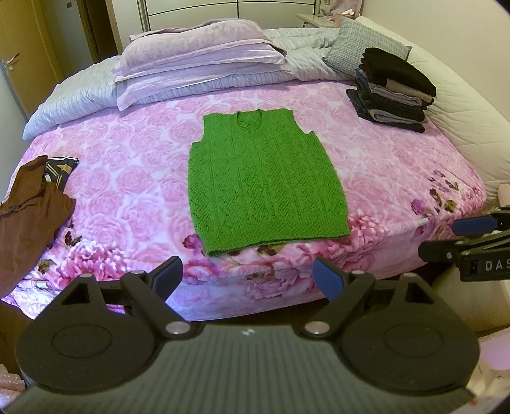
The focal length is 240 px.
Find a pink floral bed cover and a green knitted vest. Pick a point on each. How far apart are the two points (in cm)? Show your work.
Pink floral bed cover: pixel (134, 178), depth ~ 67.3 cm
Green knitted vest: pixel (264, 182), depth ~ 62.7 cm
Gap in the image plane ~ 39.6 cm
Depth gap = 67.3 - 62.7 = 4.6 cm
Straight-line distance = sqrt(gap in the image plane**2 + depth gap**2) = sqrt(39.6**2 + 4.6**2) = 39.9 cm
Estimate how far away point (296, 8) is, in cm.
171.8
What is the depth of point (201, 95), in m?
0.96
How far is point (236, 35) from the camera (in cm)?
83.4
